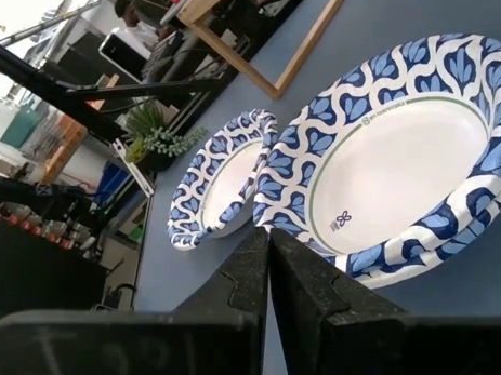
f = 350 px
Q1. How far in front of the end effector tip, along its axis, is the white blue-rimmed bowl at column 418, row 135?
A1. The forward offset of the white blue-rimmed bowl at column 418, row 135 from the gripper's fingertips along the tool axis is 14.0 cm.

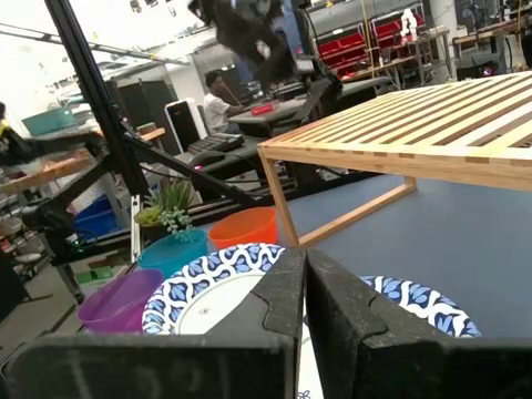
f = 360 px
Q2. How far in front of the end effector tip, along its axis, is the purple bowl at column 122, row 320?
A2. The forward offset of the purple bowl at column 122, row 320 from the gripper's fingertips along the tool axis is 29.6 cm.

